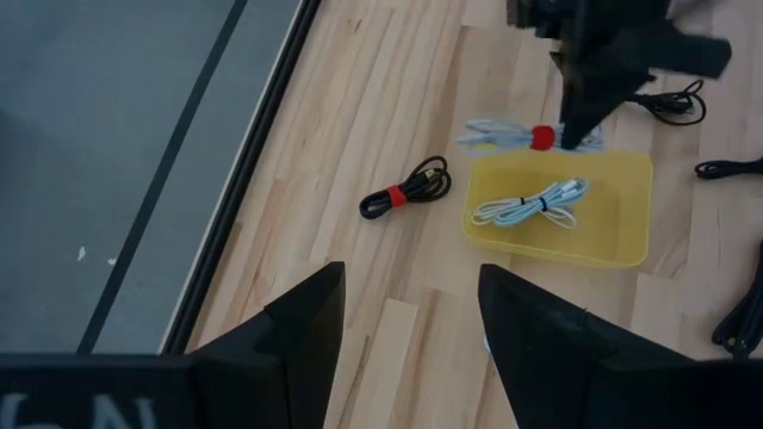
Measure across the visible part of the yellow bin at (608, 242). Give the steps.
Physical size ≈ 21.5 cm
Edge pixels: (464, 209), (649, 209)
Apparent size = 649 - 464 = 185 px
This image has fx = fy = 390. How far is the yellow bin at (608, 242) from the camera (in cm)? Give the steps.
Depth = focal length × physical size / apparent size = 390 × 21.5 / 185 = 45.3 cm
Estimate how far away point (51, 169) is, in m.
1.875
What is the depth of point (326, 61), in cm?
62.4
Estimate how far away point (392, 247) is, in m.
0.513
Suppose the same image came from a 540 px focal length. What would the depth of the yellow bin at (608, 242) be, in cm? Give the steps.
Depth = focal length × physical size / apparent size = 540 × 21.5 / 185 = 62.8 cm
